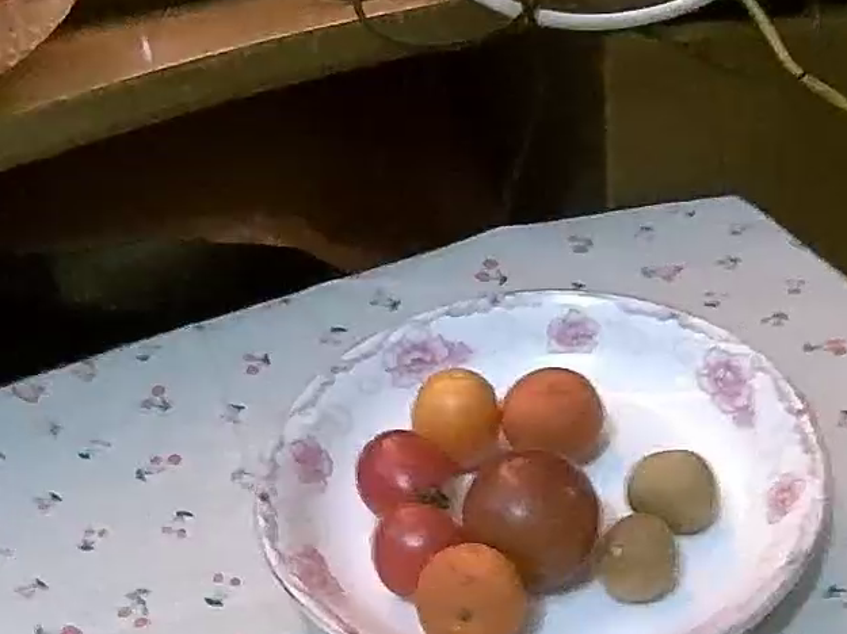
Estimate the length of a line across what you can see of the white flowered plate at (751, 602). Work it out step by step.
Real span ≈ 17.6 cm
Opposite edges: (260, 529), (826, 459)
Span in pixels = √((826 - 260)² + (529 - 459)²) = 570 px
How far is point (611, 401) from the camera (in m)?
0.359
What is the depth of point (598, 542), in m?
0.296
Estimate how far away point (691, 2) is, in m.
0.400
